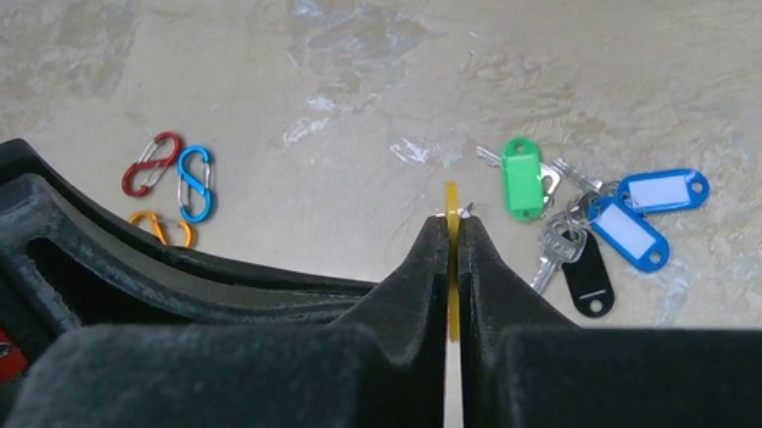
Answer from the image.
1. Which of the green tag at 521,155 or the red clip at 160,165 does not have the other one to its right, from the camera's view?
The green tag.
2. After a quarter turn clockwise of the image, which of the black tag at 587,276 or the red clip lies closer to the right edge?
The red clip.
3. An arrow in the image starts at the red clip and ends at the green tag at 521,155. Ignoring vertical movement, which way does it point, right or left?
Right.
